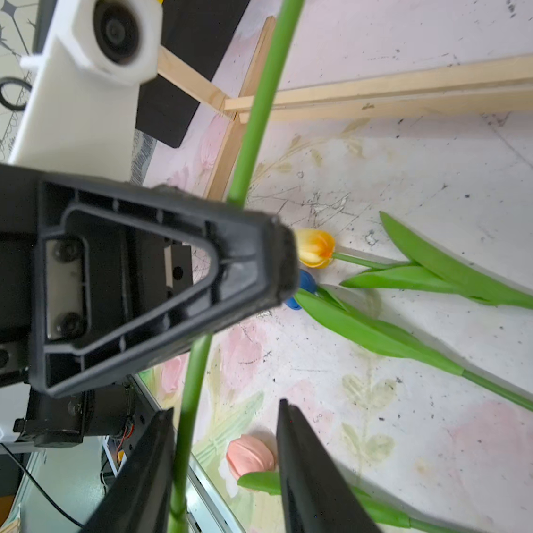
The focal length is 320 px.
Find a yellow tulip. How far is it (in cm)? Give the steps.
Position in the image: (316, 244)
Opposite edges: (314, 229), (314, 267)
Span in the image = 267 - 229 = 38 px
Physical span ~ 3.2 cm
Depth = focal length * physical span / span in the image = 320 * 3.2 / 38 = 26.9 cm
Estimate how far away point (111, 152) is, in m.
0.138
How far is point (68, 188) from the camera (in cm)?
10.4
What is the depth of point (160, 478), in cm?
7.5
